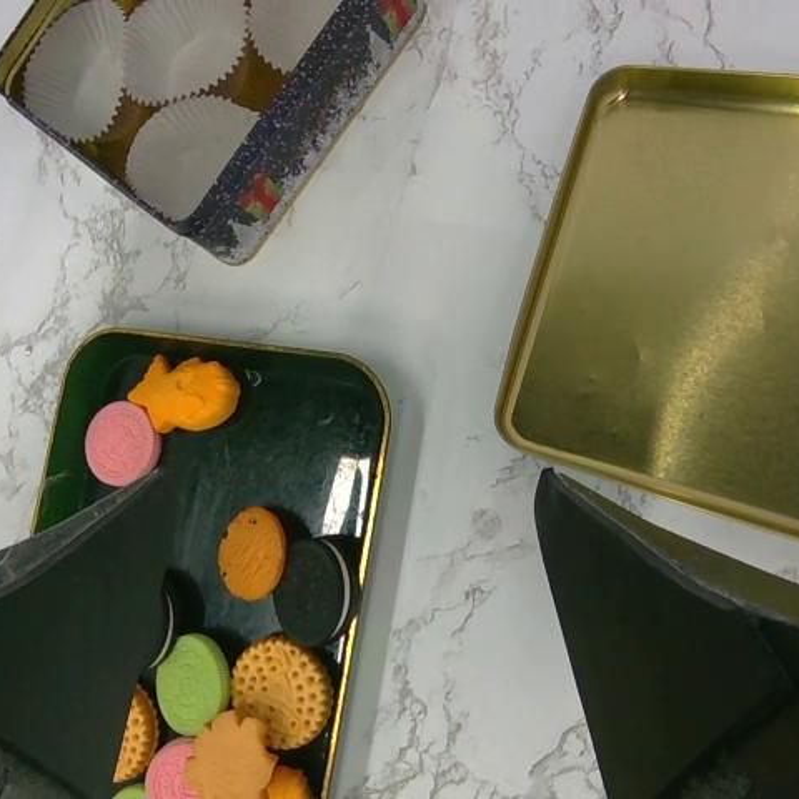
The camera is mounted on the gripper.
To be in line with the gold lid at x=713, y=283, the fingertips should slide fifteen centimetres to the right.
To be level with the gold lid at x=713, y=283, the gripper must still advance thirteen centimetres.
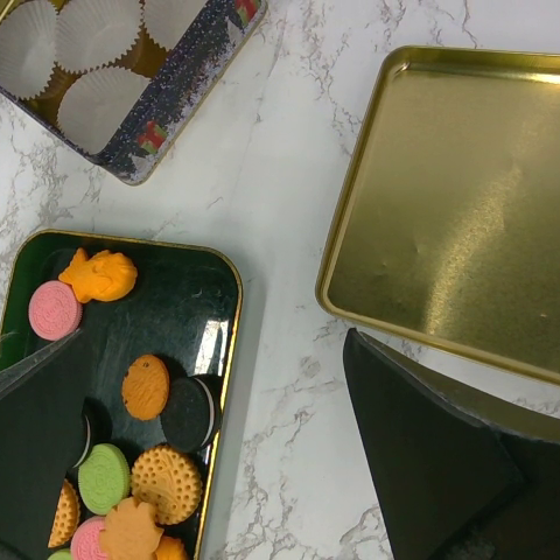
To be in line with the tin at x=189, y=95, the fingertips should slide two centimetres to the left.
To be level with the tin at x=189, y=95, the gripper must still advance twenty-two centimetres.
